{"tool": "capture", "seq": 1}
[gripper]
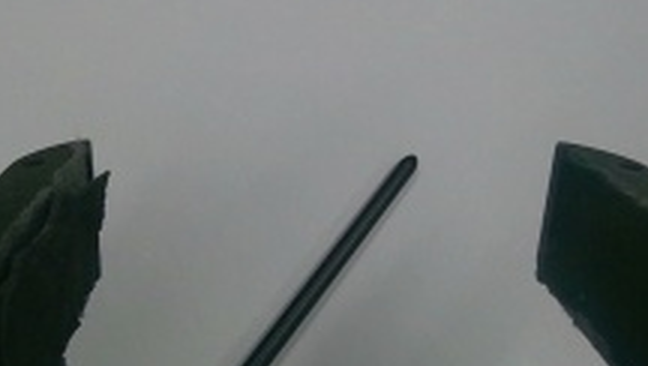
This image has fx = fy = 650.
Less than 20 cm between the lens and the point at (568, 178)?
Yep.
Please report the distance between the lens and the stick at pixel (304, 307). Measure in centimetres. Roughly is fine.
Measured from the camera, the stick at pixel (304, 307) is 19 cm away.
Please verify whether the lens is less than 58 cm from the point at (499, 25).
Yep.
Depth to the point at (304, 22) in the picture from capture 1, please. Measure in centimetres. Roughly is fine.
Along the camera's viewing axis, the point at (304, 22) in the picture from capture 1 is 25 cm out.
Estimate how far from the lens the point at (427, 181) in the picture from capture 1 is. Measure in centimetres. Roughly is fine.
The z-distance from the camera to the point at (427, 181) in the picture from capture 1 is 22 cm.
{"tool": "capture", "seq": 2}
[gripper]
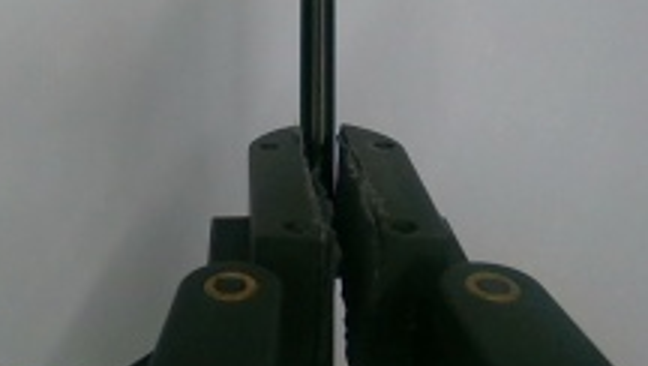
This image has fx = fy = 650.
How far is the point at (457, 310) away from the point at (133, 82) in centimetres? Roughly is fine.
The direct distance between the point at (457, 310) and the point at (133, 82) works out to 12 cm.
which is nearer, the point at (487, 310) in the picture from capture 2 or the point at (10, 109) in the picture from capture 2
Of the point at (487, 310) in the picture from capture 2 and the point at (10, 109) in the picture from capture 2, the lower depth value goes to the point at (487, 310) in the picture from capture 2.
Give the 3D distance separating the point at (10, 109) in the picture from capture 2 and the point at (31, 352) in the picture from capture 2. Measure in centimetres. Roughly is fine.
Straight-line distance, the point at (10, 109) in the picture from capture 2 to the point at (31, 352) in the picture from capture 2: 6 cm.
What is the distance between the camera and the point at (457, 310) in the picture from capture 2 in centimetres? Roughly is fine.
The distance from the camera to the point at (457, 310) in the picture from capture 2 is 7 cm.
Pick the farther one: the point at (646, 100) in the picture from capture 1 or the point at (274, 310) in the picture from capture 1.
Of the point at (646, 100) in the picture from capture 1 and the point at (274, 310) in the picture from capture 1, the more remote from the camera is the point at (646, 100) in the picture from capture 1.
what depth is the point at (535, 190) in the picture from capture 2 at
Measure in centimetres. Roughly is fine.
The point at (535, 190) in the picture from capture 2 sits 17 cm from the camera.
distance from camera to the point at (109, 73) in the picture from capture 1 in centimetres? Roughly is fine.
The point at (109, 73) in the picture from capture 1 has a depth from the camera of 23 cm.
